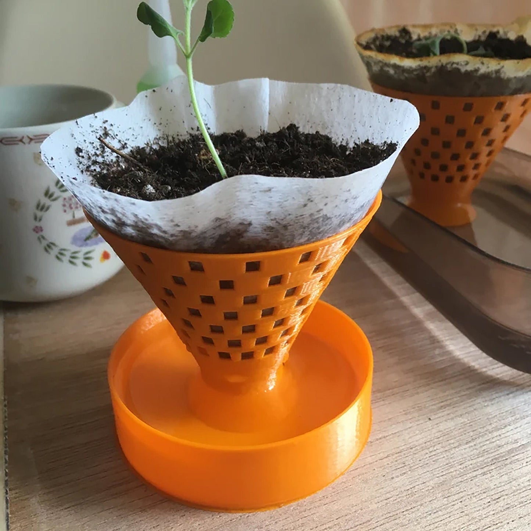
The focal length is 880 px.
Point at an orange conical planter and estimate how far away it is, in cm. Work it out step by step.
Position in the image: (241, 375)
Opposite edges: (239, 509), (241, 254)
Size in pixels = √((241 − 239)² + (509 − 254)²) = 255 px
True size ≈ 9.3 cm
Depth = focal length × true size / size in pixels = 880 × 9.3 / 255 = 32.1 cm
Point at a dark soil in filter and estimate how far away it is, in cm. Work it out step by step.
Position in the image: (235, 155)
Opposite edges: (89, 174), (394, 147)
Size in pixels = √((394 − 89)² + (174 − 147)²) = 306 px
True size ≈ 10.9 cm
Depth = focal length × true size / size in pixels = 880 × 10.9 / 306 = 31.3 cm
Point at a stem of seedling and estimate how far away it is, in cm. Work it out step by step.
Position in the image: (194, 96)
Opposite edges: (186, 9), (224, 178)
Size in pixels = √((224 − 186)² + (178 − 9)²) = 173 px
True size ≈ 5.8 cm
Depth = focal length × true size / size in pixels = 880 × 5.8 / 173 = 29.5 cm
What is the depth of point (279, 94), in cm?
35.4
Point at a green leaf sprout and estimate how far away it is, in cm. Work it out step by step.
Position in the image: (435, 46)
Opposite edges: (413, 43), (491, 51)
Size in pixels = √((491 − 413)² + (51 − 43)²) = 78 px
True size ≈ 4.1 cm
Depth = focal length × true size / size in pixels = 880 × 4.1 / 78 = 46.3 cm
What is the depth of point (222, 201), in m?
0.267
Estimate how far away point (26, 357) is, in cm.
39.8
